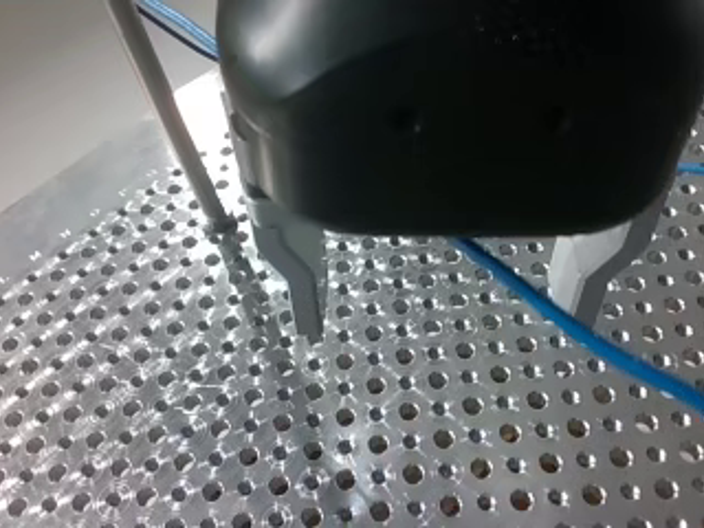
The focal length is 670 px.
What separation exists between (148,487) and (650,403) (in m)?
0.217

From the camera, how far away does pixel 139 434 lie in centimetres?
30.7

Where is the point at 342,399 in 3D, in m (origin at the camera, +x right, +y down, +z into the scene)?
(-0.004, 0.061, 0.301)

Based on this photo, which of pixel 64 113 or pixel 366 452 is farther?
pixel 64 113

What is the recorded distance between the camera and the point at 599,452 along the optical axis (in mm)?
268

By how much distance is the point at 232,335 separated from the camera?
332 millimetres

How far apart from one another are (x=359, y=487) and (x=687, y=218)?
0.212 meters

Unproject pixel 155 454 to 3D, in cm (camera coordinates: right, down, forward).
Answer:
(-8.6, 8.4, 29.9)

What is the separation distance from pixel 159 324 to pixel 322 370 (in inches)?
3.57

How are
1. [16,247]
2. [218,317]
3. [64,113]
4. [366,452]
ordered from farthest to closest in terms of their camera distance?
[64,113]
[16,247]
[218,317]
[366,452]

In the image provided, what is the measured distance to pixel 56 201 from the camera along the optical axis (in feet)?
1.348

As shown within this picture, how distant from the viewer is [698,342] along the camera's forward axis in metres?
0.291

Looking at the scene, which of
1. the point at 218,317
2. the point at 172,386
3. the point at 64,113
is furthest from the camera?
the point at 64,113

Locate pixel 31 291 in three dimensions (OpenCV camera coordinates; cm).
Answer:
(-17.0, 1.5, 37.0)

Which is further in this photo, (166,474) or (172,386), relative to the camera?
(172,386)

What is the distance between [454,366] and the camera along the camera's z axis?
30.2 centimetres

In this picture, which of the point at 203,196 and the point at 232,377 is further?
the point at 203,196

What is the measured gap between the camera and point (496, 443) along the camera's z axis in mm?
277

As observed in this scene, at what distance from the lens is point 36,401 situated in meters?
0.326

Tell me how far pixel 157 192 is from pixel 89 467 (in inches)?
6.54

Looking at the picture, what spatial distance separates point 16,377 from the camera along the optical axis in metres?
0.337

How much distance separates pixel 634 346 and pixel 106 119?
4.747ft

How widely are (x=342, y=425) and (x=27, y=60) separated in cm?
172.8
